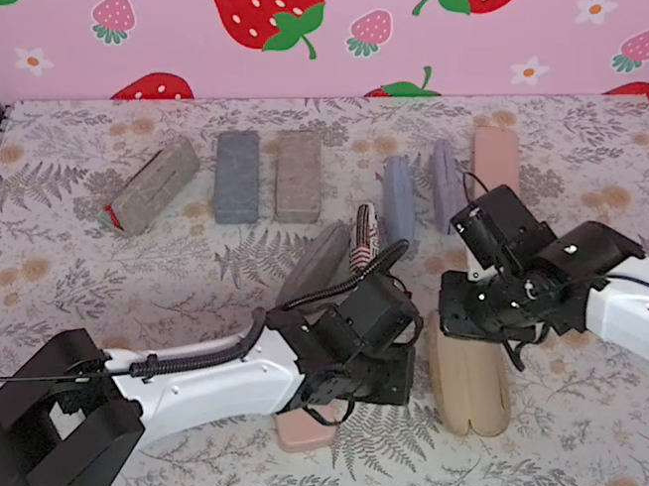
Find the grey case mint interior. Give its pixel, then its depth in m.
(297, 180), 1.105 m
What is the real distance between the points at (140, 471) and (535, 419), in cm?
48.6
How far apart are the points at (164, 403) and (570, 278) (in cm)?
32.2
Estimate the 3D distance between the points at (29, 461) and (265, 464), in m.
0.441
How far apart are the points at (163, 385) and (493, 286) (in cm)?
36.2
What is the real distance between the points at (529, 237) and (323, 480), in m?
0.404
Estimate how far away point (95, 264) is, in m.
1.048
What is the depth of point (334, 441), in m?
0.876
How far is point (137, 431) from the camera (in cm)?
46.1
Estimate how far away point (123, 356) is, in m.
0.507
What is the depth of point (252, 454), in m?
0.871
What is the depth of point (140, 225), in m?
1.047
